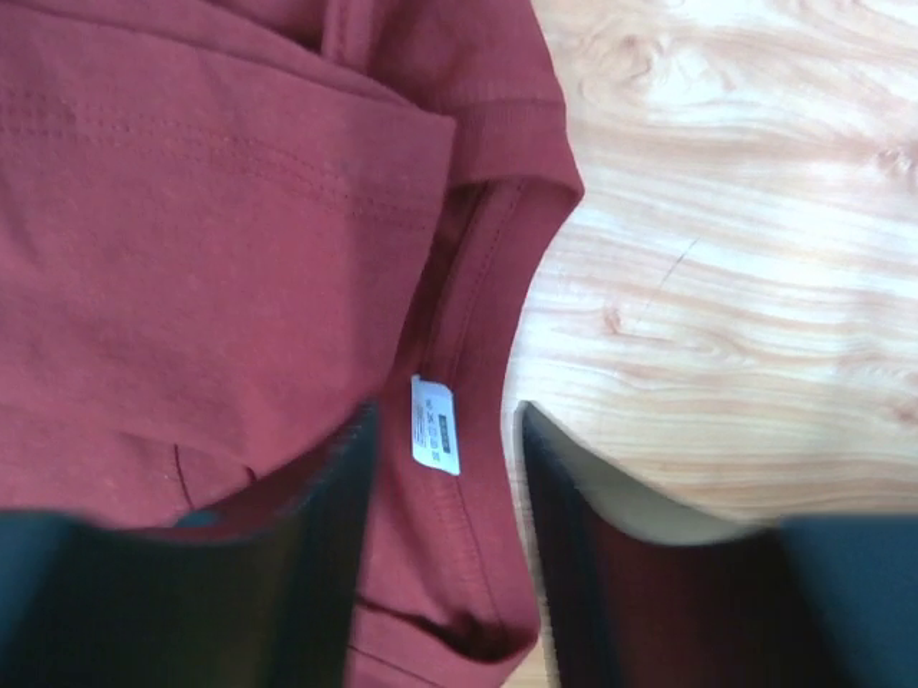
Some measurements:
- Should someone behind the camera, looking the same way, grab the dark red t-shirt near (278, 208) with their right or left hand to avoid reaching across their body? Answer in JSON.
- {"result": "left"}
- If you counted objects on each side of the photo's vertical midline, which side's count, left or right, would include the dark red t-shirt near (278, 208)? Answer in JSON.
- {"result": "left"}
